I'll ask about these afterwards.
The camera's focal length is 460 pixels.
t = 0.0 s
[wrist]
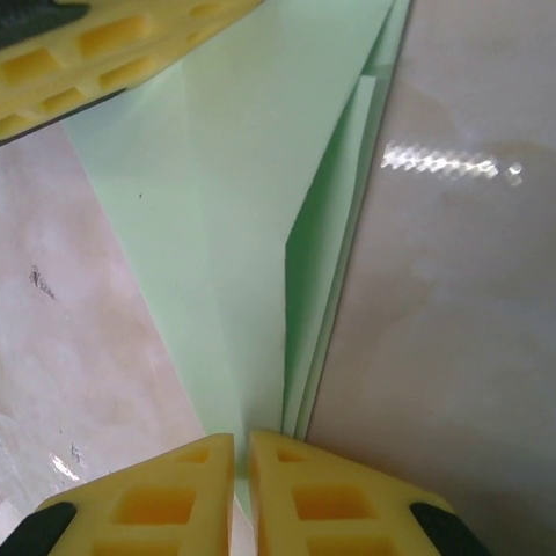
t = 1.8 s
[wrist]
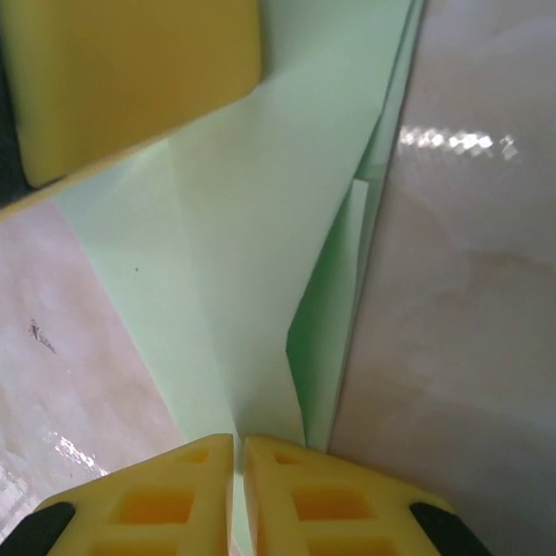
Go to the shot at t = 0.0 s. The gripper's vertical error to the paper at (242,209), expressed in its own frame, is 49 mm up.
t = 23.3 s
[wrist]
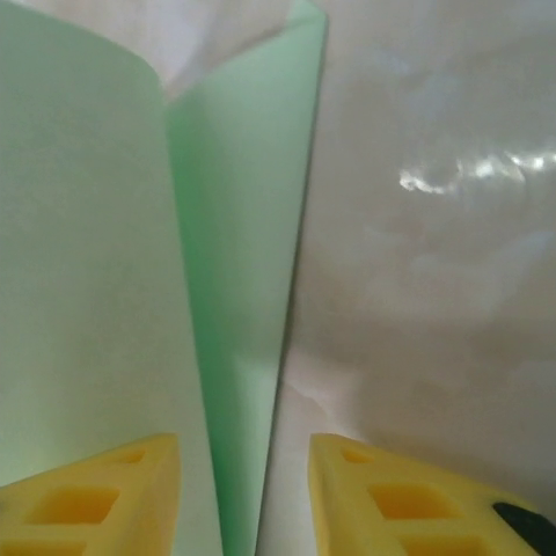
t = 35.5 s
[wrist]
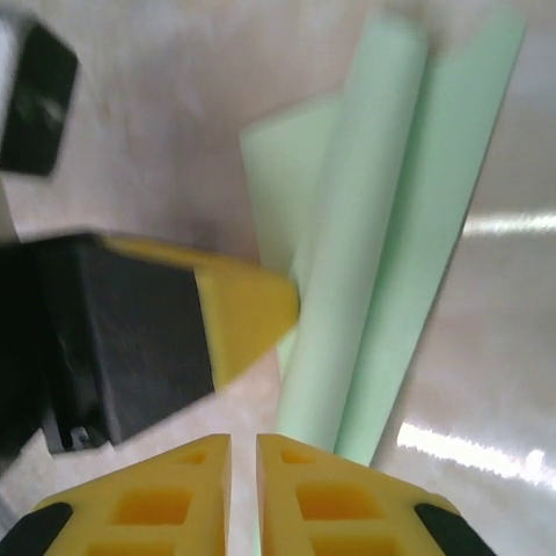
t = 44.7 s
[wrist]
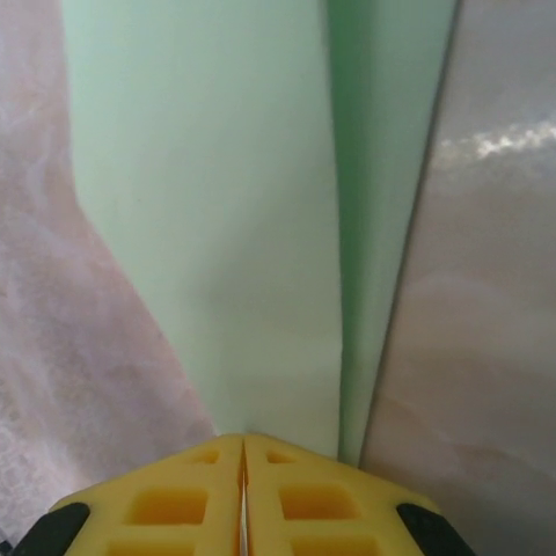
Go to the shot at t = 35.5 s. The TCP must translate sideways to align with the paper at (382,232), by 38 mm right.
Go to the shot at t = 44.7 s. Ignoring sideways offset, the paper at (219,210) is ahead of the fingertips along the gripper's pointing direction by 13 mm.
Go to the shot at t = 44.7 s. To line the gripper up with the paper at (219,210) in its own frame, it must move 48 mm up.
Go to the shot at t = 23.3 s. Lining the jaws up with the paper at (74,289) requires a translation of 32 mm left and 34 mm up.
